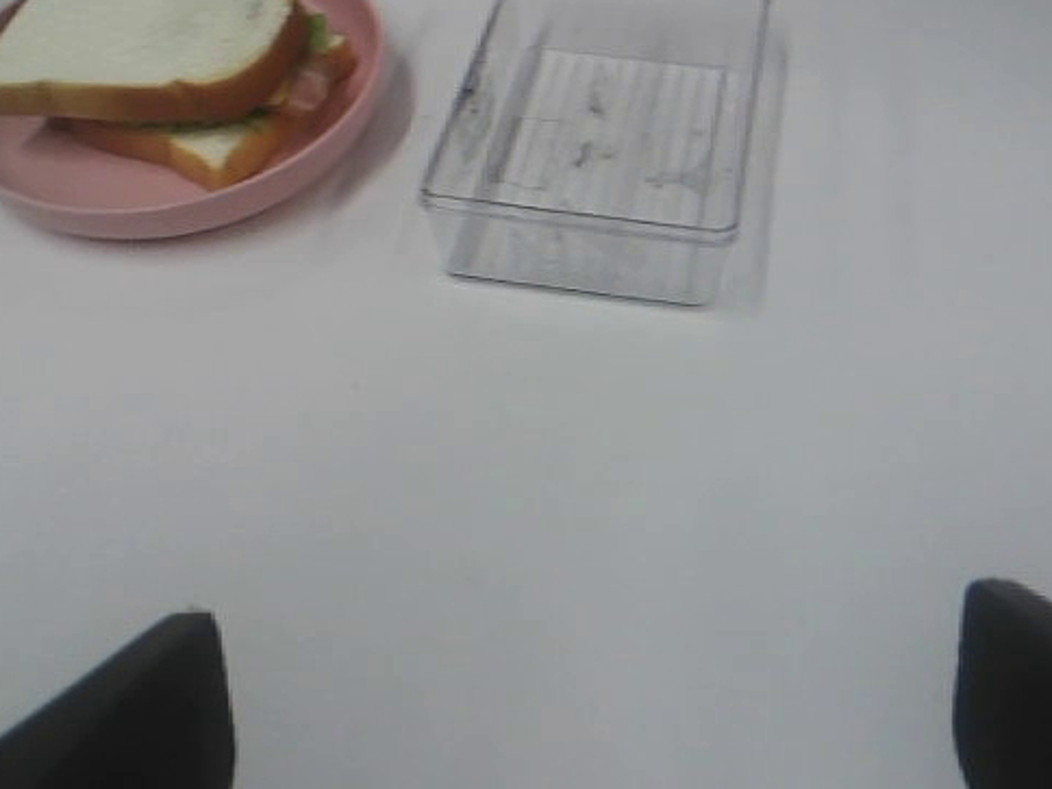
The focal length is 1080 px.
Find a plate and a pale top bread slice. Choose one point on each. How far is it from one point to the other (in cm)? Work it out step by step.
Plate: at (81, 190), depth ≈ 50.6 cm
Pale top bread slice: at (153, 35), depth ≈ 49.3 cm
Offset across the image ≈ 7.7 cm
Depth offset = 50.6 − 49.3 = 1.3 cm
Total distance = √(offset across the image² + depth offset²) = √(7.7² + 1.3²) = 7.8 cm
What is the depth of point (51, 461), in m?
0.417
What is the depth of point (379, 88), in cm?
52.6
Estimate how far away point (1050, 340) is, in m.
0.459
